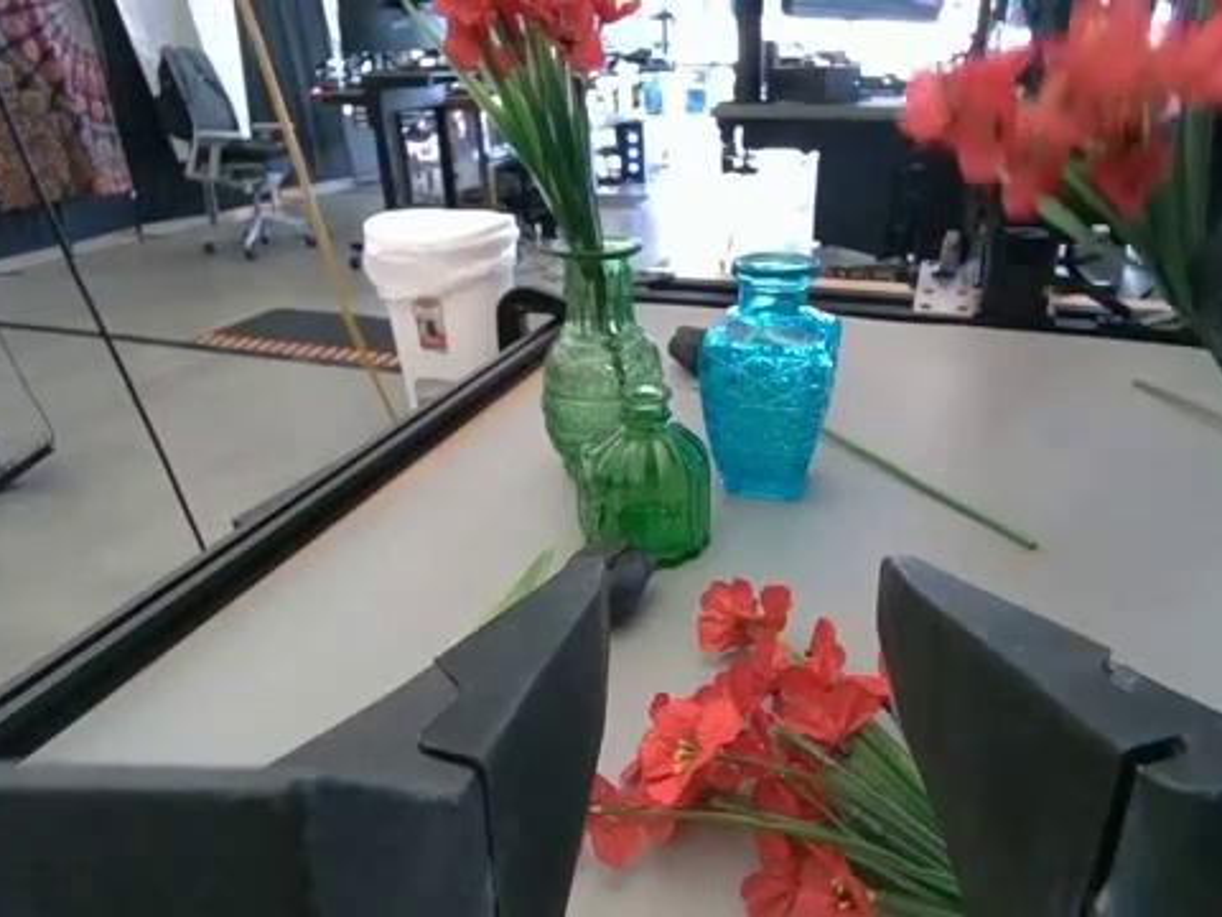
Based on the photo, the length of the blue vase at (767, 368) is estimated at 132 millimeters.
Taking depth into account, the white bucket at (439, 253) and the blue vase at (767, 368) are 1815 millimeters apart.
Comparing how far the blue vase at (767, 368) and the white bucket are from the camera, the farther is the white bucket.
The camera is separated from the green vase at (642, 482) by 395 millimeters.
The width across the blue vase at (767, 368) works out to 69 millimeters.
